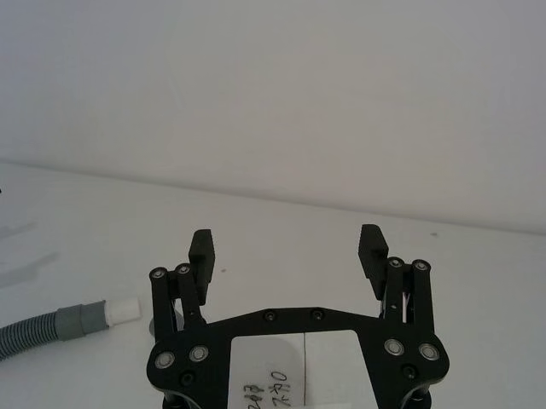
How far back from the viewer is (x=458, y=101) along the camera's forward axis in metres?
0.369

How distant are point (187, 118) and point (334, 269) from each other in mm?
270

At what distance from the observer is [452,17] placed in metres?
0.338

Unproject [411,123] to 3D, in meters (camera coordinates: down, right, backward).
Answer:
(-0.096, 0.161, -0.391)

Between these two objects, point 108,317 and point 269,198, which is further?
point 269,198

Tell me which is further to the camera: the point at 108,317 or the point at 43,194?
the point at 43,194

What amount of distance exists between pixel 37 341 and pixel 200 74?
322 millimetres

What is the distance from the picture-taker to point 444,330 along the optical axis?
309mm

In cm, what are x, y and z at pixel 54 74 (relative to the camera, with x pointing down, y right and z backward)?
(-17.1, -28.9, -43.5)

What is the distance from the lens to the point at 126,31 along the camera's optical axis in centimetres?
39.3

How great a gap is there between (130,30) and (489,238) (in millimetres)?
514

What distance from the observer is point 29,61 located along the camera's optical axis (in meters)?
0.431

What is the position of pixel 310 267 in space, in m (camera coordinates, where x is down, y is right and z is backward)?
(0.070, 0.040, -0.370)

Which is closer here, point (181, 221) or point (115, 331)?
point (115, 331)

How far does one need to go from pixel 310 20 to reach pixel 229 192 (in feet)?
0.811

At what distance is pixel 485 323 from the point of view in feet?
1.046

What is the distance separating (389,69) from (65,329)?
399 millimetres

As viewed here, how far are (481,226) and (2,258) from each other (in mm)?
580

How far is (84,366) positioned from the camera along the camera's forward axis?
10.19 inches

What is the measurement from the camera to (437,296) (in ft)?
1.125

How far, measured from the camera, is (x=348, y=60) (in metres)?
0.374
